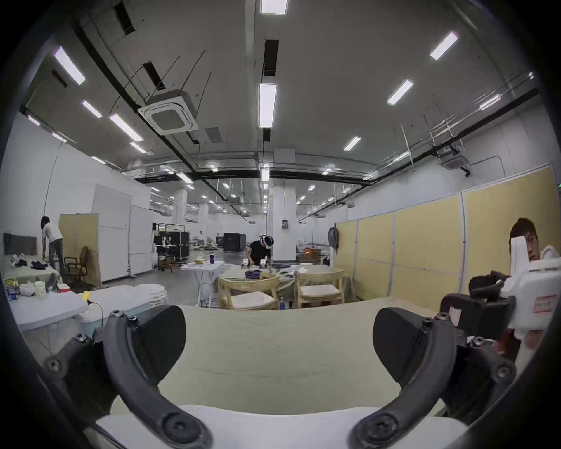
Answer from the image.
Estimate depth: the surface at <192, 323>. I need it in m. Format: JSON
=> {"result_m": 0.89}
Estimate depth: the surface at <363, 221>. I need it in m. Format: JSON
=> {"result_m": 2.55}
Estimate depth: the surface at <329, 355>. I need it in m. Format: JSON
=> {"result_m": 0.64}
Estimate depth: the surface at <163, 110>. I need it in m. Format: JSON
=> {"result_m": 2.09}
